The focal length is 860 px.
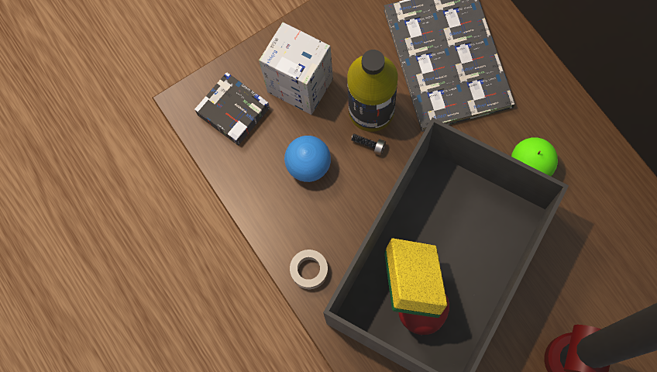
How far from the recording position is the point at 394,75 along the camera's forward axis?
116.6cm

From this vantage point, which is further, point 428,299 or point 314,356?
point 314,356

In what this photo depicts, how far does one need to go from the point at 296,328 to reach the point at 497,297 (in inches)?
31.26

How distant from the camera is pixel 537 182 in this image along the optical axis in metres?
1.161

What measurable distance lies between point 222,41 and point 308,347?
2.539ft

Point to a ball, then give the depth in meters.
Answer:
(307, 158), 1.209 meters

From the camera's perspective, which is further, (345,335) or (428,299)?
(345,335)

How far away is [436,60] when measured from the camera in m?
1.296

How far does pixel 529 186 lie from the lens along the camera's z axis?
1.189 m

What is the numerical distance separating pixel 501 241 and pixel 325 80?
346 millimetres

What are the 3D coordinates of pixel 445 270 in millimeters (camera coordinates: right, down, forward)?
(166, 120, 1221)

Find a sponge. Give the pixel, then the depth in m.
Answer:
[414,278], 1.114 m

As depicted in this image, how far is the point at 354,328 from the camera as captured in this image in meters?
1.087

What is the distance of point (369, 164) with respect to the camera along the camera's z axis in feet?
4.172

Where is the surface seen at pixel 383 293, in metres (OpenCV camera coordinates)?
(0.078, 0.151, 1.215)

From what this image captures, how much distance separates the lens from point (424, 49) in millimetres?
1302

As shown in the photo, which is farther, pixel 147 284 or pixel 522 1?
pixel 147 284

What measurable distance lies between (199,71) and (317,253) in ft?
1.123

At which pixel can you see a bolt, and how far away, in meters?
(370, 143), 1.264 meters

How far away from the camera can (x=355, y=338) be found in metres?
1.177
